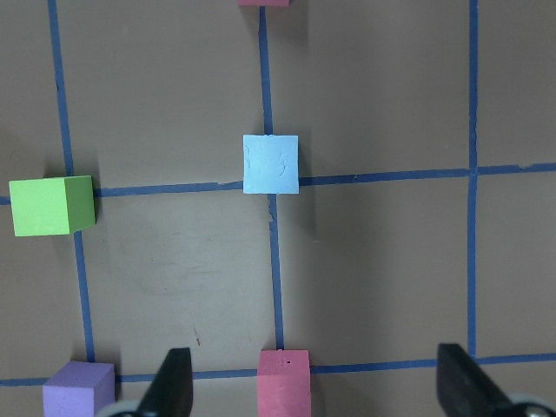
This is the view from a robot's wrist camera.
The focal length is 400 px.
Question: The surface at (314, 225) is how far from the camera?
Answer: about 0.49 m

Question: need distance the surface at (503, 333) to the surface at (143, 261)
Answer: about 0.45 m

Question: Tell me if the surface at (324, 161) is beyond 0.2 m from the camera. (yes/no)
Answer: yes

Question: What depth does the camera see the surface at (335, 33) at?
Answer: about 0.46 m

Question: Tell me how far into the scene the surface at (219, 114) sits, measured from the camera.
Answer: about 0.47 m

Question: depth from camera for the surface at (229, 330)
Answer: about 0.50 m

